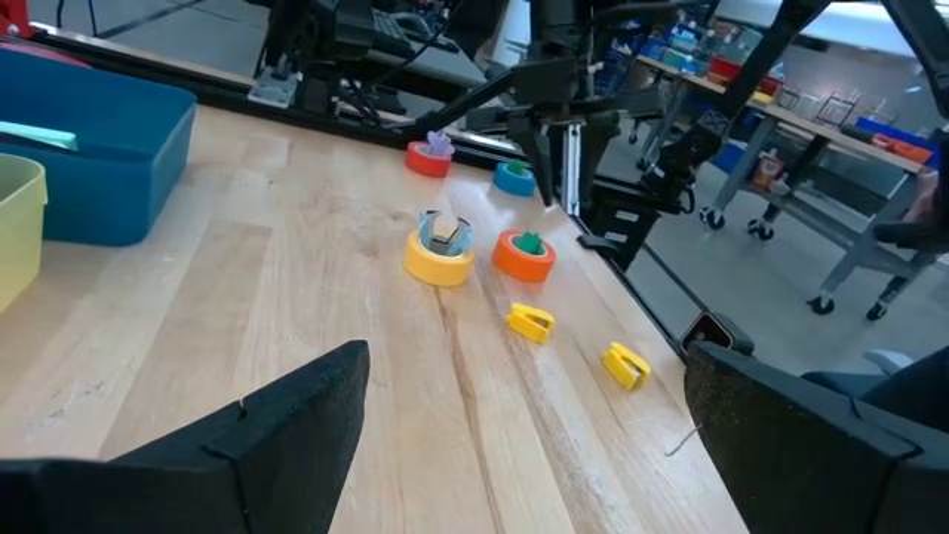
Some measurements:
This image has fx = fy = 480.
- Give me the side offset to the yellow tape roll at (436, 269), measured from the fingertips. [meters]
- 0.048 metres to the left
- Estimate how far the yellow bin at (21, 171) sits to the left or right of the gripper tips. [meters]
- 0.276 metres to the left
- Is the orange roll at (528, 267) sitting left or right of the fingertips?
- right
